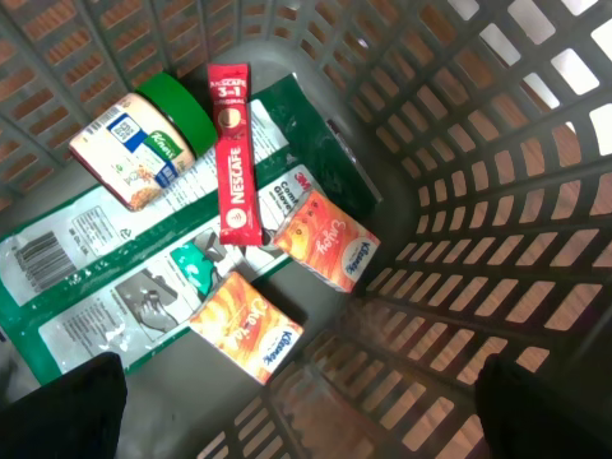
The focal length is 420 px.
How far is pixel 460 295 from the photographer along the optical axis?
242 millimetres

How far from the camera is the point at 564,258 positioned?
0.661 feet

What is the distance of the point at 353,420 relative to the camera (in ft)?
0.696

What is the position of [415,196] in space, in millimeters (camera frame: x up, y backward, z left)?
(29, -372, -97)

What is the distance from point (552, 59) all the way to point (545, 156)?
57mm

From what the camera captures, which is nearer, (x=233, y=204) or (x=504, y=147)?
(x=504, y=147)

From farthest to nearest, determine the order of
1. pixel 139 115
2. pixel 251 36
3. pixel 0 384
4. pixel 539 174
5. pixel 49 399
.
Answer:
1. pixel 251 36
2. pixel 0 384
3. pixel 139 115
4. pixel 539 174
5. pixel 49 399

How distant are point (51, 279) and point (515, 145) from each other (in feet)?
1.101

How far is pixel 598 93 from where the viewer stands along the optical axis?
210 mm

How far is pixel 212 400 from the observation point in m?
0.321

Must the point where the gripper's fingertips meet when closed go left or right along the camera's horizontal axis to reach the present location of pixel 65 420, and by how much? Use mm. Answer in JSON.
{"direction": "left", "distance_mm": 39}

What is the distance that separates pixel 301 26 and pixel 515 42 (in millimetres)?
179

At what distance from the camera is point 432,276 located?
0.939ft

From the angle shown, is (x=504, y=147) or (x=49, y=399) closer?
(x=49, y=399)

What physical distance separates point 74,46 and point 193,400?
25.7 cm

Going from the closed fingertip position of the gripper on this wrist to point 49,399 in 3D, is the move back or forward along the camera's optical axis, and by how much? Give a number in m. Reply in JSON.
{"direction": "back", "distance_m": 0.027}

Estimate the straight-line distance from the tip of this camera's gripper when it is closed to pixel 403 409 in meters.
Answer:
0.121

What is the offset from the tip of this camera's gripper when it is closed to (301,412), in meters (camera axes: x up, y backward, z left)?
(-0.079, -0.160, 0.000)

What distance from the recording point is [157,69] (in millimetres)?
299

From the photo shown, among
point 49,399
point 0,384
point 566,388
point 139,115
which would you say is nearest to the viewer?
point 49,399

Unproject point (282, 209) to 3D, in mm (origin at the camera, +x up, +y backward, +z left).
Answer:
(16, -346, 20)

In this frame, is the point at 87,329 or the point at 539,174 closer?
the point at 539,174

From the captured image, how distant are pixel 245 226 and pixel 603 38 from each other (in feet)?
0.801

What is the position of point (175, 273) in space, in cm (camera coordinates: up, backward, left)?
(-3.4, -32.1, 10.2)

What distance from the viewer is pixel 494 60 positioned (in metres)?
0.241

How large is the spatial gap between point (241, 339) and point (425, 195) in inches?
7.72

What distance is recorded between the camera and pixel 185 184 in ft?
1.086
